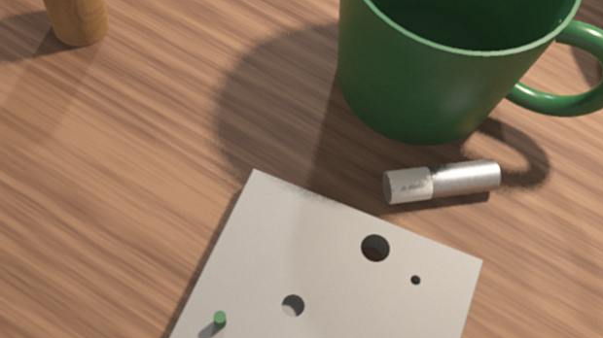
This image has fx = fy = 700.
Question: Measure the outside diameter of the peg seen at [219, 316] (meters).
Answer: 0.005

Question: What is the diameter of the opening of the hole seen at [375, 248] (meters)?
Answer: 0.012

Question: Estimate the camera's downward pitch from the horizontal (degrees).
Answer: 62

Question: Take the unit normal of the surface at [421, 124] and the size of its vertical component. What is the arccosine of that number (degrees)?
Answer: 84

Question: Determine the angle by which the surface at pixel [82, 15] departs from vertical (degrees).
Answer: 0

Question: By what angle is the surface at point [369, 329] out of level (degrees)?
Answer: 0

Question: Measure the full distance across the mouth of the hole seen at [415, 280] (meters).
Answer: 0.004

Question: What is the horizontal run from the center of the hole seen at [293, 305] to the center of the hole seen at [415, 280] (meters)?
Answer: 0.050

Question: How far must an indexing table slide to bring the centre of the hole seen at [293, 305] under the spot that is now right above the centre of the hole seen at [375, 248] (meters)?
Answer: 0.041

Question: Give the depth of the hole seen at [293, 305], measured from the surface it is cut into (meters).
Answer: 0.006

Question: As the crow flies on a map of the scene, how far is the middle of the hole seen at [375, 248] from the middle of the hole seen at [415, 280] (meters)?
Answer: 0.020

